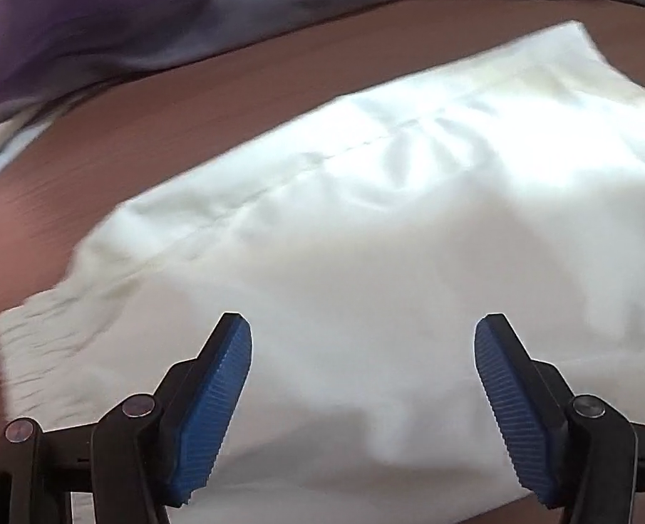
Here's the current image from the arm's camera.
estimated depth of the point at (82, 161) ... 271 millimetres
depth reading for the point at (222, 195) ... 211 millimetres
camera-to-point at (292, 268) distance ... 178 millimetres
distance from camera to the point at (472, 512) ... 120 millimetres
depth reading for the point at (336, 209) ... 196 millimetres
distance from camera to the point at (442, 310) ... 157 millimetres
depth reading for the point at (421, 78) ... 240 millimetres
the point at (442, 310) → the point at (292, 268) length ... 61 millimetres
